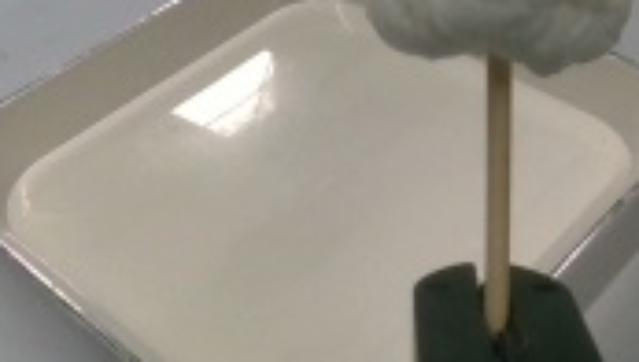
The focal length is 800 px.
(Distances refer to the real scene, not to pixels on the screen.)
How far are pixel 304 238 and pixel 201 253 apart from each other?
27mm

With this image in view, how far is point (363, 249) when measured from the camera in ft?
0.668

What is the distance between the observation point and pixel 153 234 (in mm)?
215

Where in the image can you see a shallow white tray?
[79, 101]

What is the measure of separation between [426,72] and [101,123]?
0.323 feet

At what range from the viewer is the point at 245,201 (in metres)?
0.220

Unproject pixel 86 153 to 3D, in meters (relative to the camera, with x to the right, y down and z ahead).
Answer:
(-0.066, -0.007, 0.240)

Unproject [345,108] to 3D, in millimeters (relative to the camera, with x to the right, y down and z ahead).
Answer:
(8, -21, 243)

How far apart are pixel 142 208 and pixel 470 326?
14.8 centimetres

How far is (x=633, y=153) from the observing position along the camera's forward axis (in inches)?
8.50

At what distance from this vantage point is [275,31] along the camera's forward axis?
0.274m

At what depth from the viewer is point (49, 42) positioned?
0.936ft

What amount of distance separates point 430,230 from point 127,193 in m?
0.083

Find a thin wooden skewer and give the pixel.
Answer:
[500,190]

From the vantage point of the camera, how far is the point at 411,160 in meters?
0.225

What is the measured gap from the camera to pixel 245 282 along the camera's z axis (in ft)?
0.655
